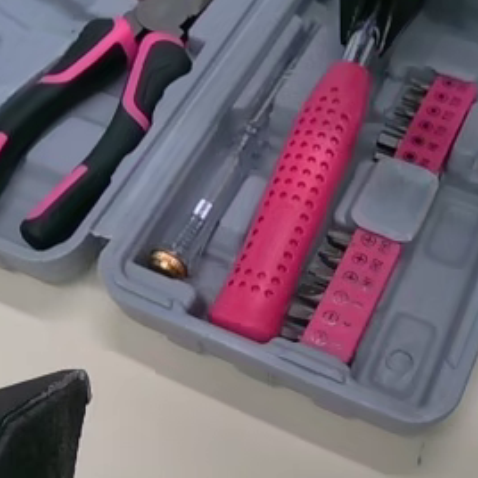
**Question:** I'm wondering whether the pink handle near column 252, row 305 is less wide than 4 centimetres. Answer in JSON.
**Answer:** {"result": true}

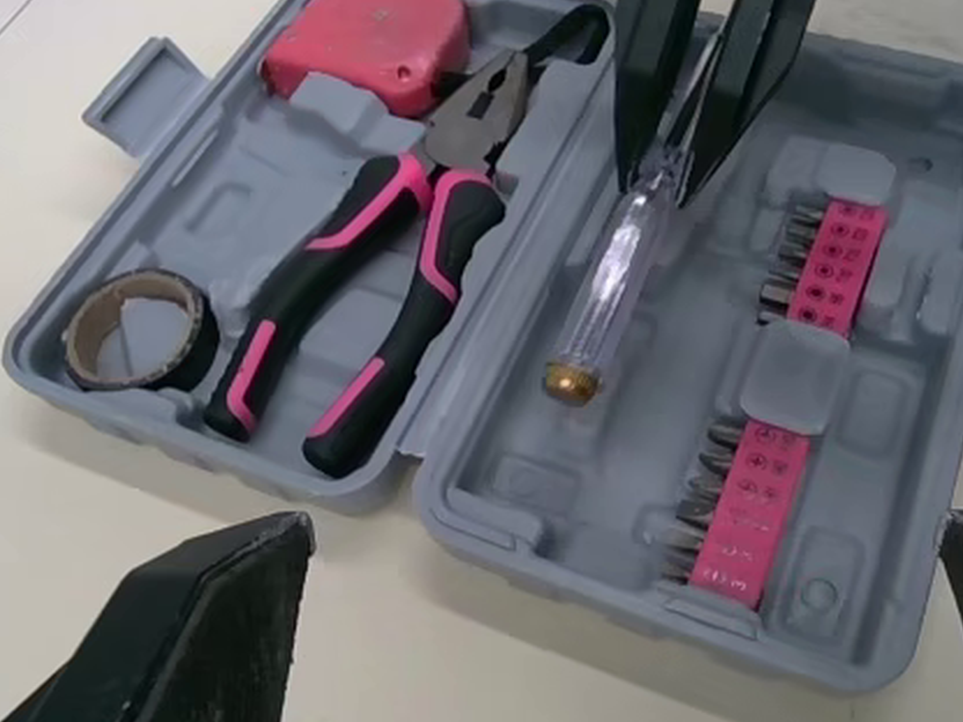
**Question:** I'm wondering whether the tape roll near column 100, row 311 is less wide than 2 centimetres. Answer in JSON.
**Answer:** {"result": false}

